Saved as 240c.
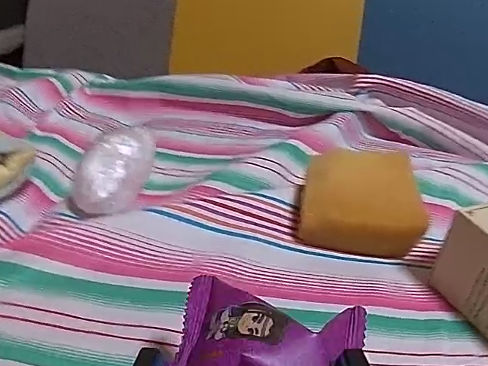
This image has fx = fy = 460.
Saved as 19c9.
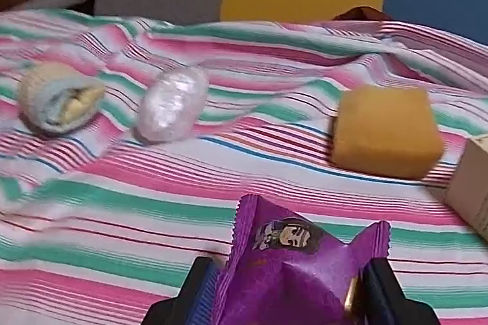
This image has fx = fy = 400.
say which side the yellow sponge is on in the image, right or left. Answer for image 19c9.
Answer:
right
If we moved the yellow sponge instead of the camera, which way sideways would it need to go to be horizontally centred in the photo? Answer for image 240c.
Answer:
left
